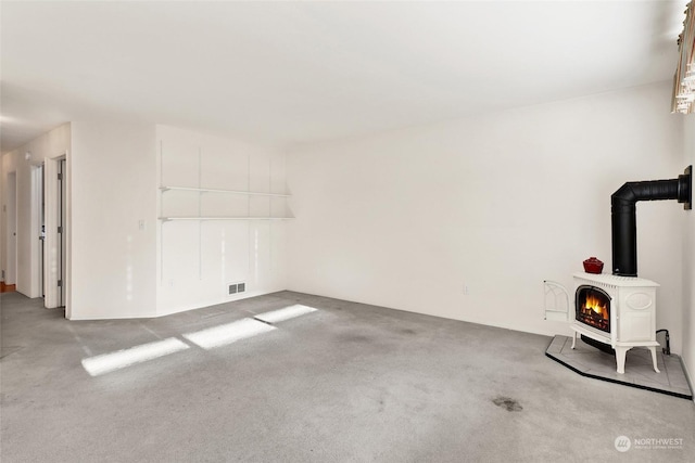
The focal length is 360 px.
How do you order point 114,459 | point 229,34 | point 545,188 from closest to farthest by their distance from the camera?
point 114,459 < point 229,34 < point 545,188

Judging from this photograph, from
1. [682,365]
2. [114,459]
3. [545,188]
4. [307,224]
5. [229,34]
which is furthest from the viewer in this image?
[307,224]

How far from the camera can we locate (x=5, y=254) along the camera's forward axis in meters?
6.74

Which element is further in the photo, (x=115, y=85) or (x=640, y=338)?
(x=115, y=85)

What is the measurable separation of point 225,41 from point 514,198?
3390 millimetres

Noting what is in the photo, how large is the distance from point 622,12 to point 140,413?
13.3ft

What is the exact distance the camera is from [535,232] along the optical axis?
4043 millimetres

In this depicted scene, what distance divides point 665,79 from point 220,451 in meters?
4.70

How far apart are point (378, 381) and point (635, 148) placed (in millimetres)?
3330

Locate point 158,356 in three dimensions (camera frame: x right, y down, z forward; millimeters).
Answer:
(-1764, 1163, 3342)

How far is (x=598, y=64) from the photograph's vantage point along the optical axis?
9.94 ft

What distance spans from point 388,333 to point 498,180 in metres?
2.24

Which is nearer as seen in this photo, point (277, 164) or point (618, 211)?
point (618, 211)

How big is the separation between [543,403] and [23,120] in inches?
255

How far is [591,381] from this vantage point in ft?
9.32

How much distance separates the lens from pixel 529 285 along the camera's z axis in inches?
161

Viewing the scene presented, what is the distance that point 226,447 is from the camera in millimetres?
2021

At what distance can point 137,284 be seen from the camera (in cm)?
476

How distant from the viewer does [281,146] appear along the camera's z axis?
6379 millimetres

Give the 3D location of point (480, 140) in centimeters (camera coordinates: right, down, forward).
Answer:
(164, -113, 443)

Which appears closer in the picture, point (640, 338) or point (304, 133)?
point (640, 338)

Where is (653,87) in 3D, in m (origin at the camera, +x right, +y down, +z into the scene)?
(2.92, -1.38, 3.42)

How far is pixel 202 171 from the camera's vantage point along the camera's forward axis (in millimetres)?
5379
